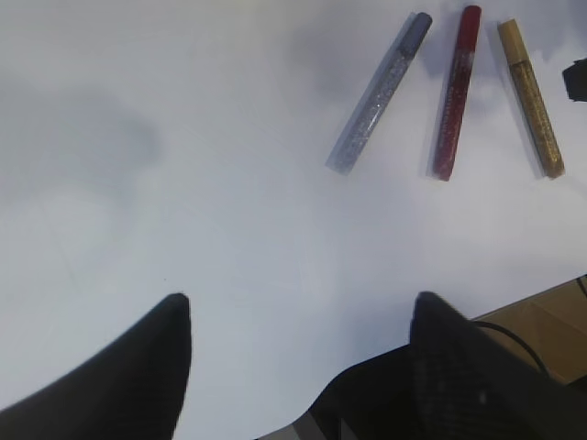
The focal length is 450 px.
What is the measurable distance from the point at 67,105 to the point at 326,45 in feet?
0.580

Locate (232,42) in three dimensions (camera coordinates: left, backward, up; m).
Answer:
(0.042, -0.308, 0.110)

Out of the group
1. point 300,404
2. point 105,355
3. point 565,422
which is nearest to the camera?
point 565,422

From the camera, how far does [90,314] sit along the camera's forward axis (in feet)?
0.973

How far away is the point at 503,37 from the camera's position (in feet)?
1.155

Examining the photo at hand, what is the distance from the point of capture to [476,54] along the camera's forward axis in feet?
1.157

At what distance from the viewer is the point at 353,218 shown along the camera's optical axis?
1.103ft

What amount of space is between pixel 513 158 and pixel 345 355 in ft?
0.675

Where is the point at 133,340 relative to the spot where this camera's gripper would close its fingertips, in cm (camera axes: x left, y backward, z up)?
(3.5, 2.8, 0.4)

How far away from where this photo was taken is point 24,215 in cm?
28.4

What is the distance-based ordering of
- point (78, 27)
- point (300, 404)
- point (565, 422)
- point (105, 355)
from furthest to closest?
point (300, 404), point (78, 27), point (105, 355), point (565, 422)

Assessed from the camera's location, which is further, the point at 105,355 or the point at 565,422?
the point at 105,355

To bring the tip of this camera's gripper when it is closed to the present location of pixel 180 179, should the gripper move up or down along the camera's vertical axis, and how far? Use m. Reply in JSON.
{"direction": "up", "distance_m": 0.049}

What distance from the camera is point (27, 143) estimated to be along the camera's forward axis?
282 mm

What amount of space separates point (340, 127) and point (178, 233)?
0.452 feet

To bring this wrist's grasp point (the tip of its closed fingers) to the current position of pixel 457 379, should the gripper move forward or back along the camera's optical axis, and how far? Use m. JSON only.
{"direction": "back", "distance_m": 0.029}

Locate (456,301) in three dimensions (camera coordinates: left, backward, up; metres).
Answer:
(-0.129, -0.361, -0.077)

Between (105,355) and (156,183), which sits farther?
(156,183)

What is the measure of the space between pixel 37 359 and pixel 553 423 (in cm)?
31.0

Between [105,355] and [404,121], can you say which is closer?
[105,355]

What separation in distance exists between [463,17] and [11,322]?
1.231 feet

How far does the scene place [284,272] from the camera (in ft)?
1.069

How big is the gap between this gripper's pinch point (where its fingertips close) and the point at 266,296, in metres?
0.207

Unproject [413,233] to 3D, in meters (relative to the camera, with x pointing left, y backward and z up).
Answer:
(-0.092, -0.349, -0.022)

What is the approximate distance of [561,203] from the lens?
380 millimetres

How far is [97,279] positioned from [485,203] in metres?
0.293

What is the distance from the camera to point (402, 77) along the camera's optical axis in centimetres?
32.9
